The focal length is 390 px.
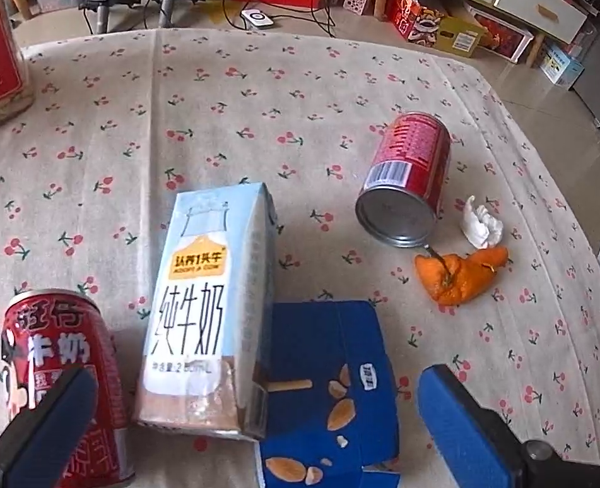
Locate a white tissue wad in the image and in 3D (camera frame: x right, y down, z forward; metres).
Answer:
[484, 223], at (0.135, -0.016, 0.262)

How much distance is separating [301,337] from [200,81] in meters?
0.220

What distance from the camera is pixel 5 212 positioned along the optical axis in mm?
191

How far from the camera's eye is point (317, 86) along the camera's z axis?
0.318 meters

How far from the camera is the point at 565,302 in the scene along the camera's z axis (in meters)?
0.266

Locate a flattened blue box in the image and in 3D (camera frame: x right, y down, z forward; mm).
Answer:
(323,406), at (12, 76, 171)

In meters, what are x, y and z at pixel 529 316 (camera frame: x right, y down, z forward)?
(0.173, 0.052, 0.251)

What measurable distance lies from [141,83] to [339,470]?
0.293 m

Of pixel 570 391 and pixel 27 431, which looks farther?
pixel 570 391

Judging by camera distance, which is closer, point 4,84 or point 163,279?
point 163,279

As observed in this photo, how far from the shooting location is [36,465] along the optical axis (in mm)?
60

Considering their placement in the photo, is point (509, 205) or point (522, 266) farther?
point (509, 205)

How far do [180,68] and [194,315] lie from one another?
0.231 metres

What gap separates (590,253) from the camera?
1.053ft

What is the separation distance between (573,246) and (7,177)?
48.0 cm

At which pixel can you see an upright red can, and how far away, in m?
(60, 336), 0.126 m

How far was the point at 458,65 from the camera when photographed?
418 millimetres

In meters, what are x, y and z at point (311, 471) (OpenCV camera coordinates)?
(0.008, 0.102, 0.153)

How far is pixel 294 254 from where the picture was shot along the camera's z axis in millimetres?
231

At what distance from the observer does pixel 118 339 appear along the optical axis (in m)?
0.175

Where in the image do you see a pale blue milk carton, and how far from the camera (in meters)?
(209, 305), 0.153 meters
